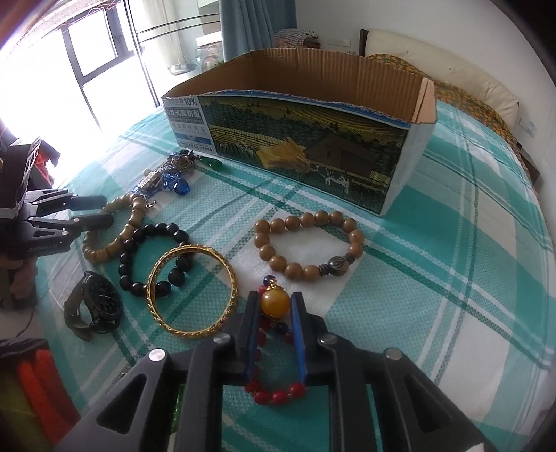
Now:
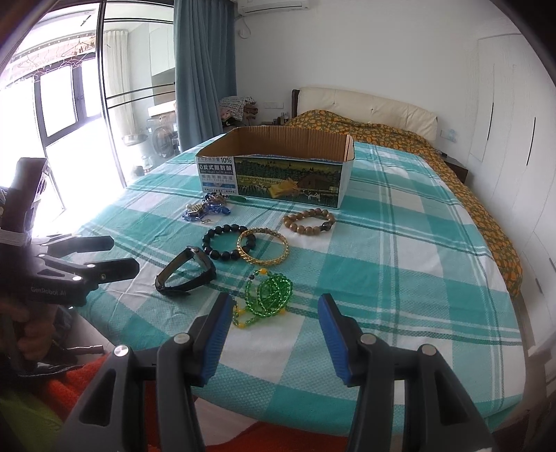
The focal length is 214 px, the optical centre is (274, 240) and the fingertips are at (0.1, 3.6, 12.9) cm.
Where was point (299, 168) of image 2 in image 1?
[308, 119]
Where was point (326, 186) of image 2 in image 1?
[363, 169]
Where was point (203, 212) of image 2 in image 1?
[154, 186]
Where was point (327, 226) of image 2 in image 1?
[339, 267]
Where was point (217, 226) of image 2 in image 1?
[150, 223]
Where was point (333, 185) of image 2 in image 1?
[380, 171]
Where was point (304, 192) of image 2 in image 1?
[318, 169]
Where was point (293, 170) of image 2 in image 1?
[295, 124]
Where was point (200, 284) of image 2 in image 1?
[100, 330]
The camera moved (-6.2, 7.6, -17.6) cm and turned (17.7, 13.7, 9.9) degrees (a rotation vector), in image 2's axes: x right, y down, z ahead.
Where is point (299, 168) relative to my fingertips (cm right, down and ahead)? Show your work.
In image 1: (308, 119)
Lens distortion: large, but it has little effect on this depth
Corrected for the turn = (308, 119) rotated by (-17.7, -13.7, -9.9) degrees = (242, 196)
Parallax in x = 242 - 299 = -57 px
Pixels from centre = 242 - 274 = -32 px
Depth = (focal length · move right - pixels from centre · move ahead) / parallax = (214 · (-6.2) - (-32) · (-17.6)) / (-57) = (-1326.8 - 563.2) / (-57) = -1890 / (-57) = 33.2 cm
Right of the camera ≈ 4.2 cm
Down from the camera ≈ -11.8 cm
From the fingertips = (right, down, depth) - fingertips = (4.2, -11.8, 33.2) - (0.1, 3.6, 12.9) = (4.1, -15.4, 20.3) cm
Between the fingers? no
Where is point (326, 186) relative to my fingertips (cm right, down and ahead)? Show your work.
In image 1: (363, 169)
Lens distortion: large, but it has little effect on this depth
Corrected for the turn = (363, 169) rotated by (-17.7, -13.7, -9.9) degrees = (298, 231)
Parallax in y = 231 - 186 = 45 px
Pixels from centre = 231 - 240 = -9 px
Depth = (focal length · move down - pixels from centre · move ahead) / parallax = (214 · 7.6 - (-9) · (-17.6)) / 45 = (1626.4 - 158.4) / 45 = 1468 / 45 = 32.6 cm
Right of the camera ≈ 8.3 cm
Down from the camera ≈ -8.6 cm
From the fingertips = (right, down, depth) - fingertips = (8.3, -8.6, 32.6) - (0.1, 3.6, 12.9) = (8.2, -12.2, 19.7) cm
Between the fingers? no
